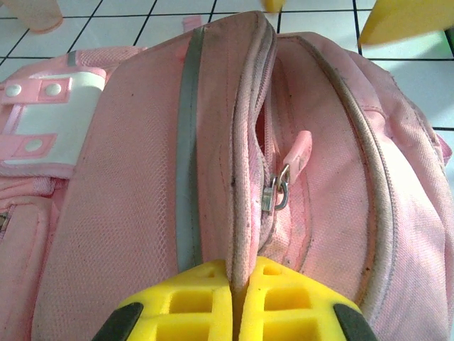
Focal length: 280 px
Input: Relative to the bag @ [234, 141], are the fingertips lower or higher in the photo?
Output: lower
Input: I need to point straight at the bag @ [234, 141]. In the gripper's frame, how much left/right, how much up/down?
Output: 0.001 m to the right, then 0.040 m up
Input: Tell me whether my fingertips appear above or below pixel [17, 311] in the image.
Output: above
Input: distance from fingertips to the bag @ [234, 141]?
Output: approximately 0.044 m
